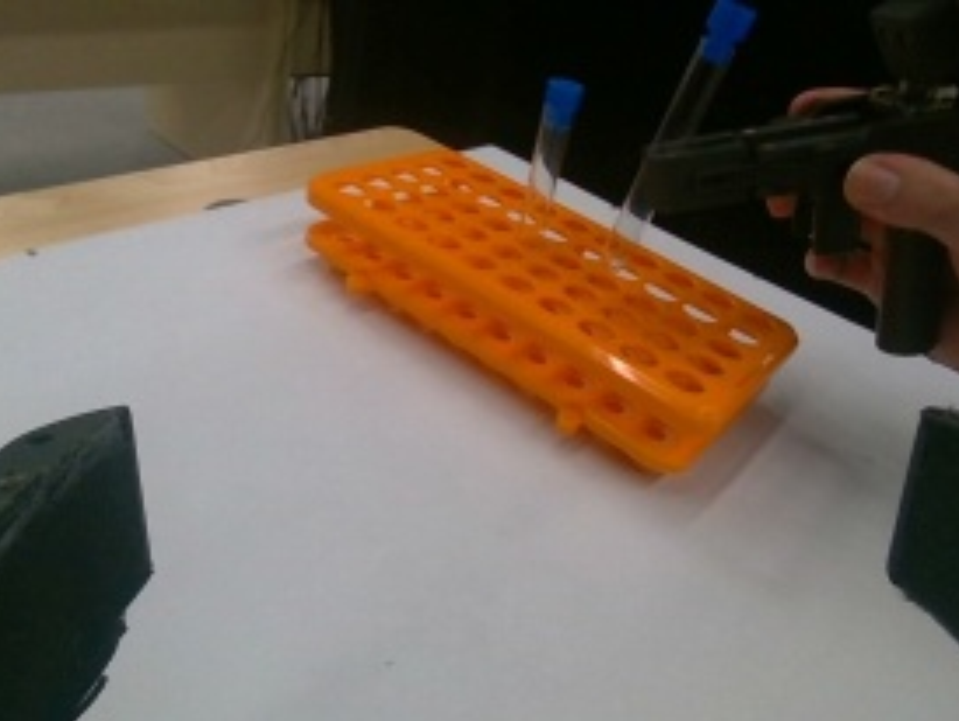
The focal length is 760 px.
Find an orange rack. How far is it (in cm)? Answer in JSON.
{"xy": [614, 337], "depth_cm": 33.9}
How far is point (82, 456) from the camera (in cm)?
7.8
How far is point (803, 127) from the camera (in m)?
0.32
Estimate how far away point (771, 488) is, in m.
0.36
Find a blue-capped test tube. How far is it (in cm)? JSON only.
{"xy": [565, 92], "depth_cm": 35.0}
